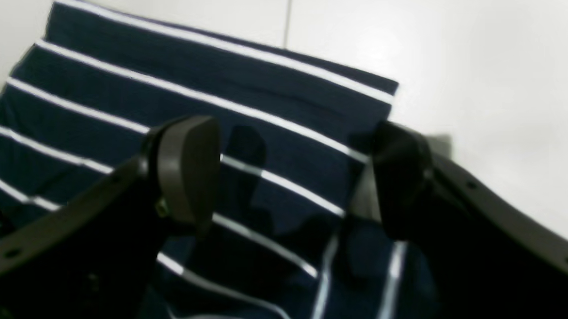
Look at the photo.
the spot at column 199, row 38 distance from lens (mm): 144
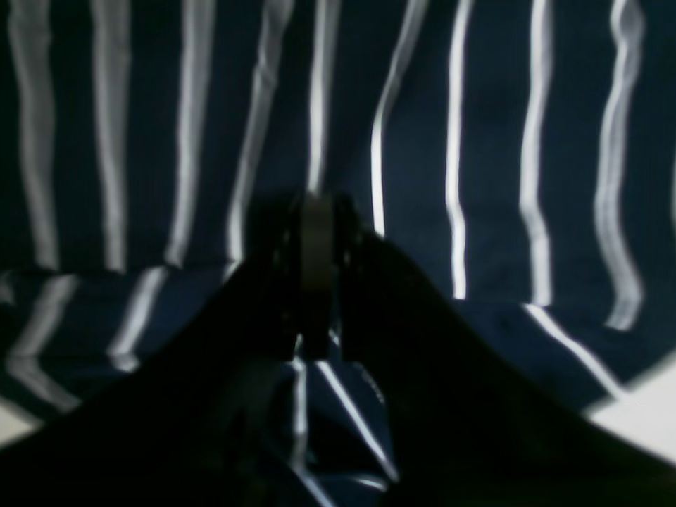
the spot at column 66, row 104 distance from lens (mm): 129
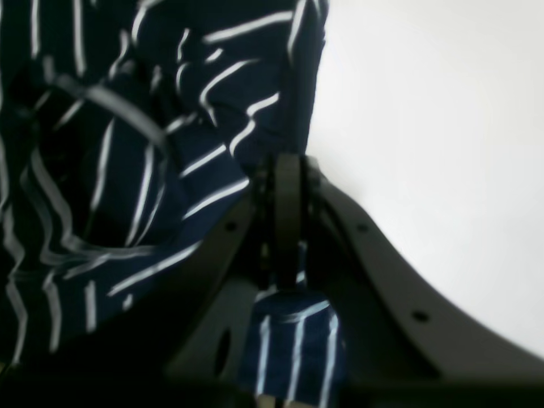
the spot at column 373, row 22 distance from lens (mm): 190
